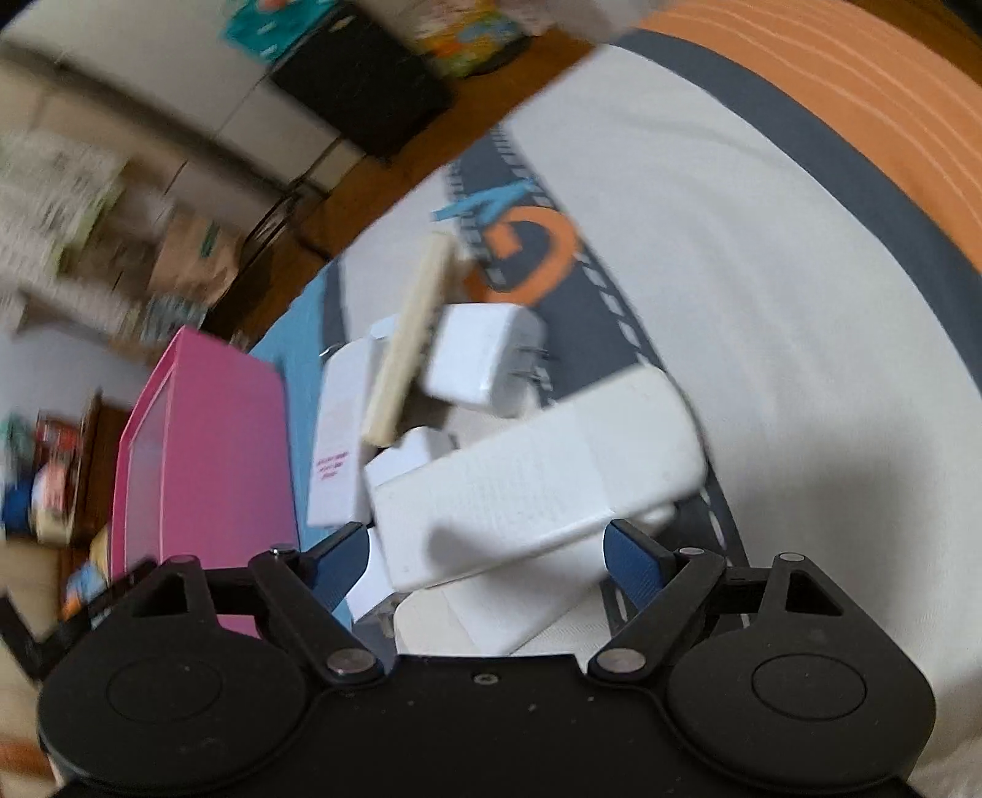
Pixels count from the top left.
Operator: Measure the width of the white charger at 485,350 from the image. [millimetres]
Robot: 53
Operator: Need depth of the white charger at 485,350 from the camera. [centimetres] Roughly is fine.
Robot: 21
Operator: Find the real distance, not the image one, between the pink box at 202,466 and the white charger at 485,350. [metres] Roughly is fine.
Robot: 0.20
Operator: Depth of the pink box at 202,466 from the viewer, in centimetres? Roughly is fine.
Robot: 26
